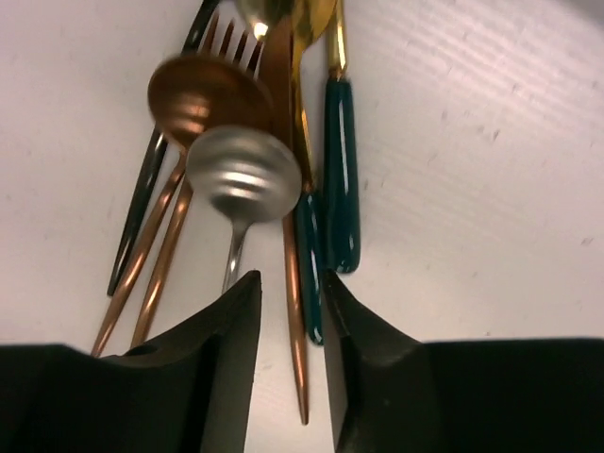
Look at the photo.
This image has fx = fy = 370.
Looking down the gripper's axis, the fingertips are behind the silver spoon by 29 millimetres.
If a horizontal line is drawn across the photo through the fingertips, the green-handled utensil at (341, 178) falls above it.
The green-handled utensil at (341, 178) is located 45 millimetres from the end effector's fingertips.
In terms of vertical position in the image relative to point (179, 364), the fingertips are further up.
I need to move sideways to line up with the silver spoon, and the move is 16 millimetres to the left.
